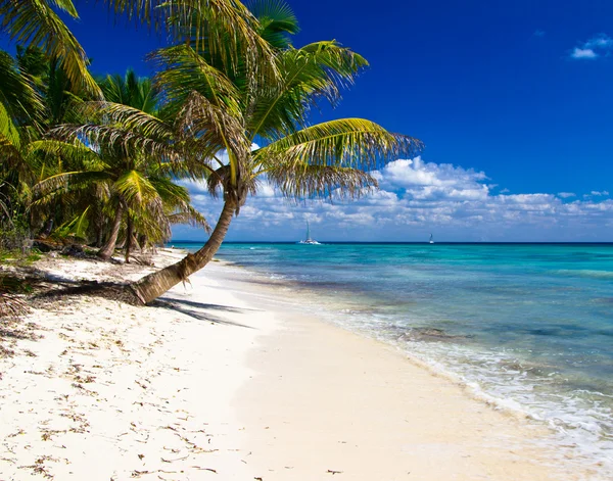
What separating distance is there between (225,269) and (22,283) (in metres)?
22.9

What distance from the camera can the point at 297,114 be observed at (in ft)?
30.0

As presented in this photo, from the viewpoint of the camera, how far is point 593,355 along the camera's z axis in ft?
25.1

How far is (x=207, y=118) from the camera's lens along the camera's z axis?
7395 millimetres

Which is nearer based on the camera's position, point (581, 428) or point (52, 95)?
point (581, 428)

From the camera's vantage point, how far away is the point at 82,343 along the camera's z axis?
5.11 metres

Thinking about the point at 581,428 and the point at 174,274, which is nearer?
the point at 581,428

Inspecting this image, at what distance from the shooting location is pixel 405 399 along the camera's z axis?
5.03 metres

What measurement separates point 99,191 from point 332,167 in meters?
10.9

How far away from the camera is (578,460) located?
3783mm

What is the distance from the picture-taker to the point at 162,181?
47.9ft

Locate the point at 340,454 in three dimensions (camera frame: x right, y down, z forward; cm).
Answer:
(26, 166, 351)

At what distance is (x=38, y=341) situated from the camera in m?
4.79

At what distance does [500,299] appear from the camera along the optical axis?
51.3 ft

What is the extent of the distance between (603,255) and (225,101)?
69136 mm

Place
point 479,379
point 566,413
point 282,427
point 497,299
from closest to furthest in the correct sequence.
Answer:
point 282,427, point 566,413, point 479,379, point 497,299

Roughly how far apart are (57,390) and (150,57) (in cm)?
630

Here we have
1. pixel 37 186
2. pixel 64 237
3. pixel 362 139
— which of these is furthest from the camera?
pixel 64 237

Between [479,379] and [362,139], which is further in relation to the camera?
[362,139]

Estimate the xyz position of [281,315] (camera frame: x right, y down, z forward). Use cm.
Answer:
(-60, 178, 1084)

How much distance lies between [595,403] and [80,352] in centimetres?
578

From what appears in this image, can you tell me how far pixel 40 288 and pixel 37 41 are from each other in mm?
4076

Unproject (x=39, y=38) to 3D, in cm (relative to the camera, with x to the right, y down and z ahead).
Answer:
(-353, -267, 601)
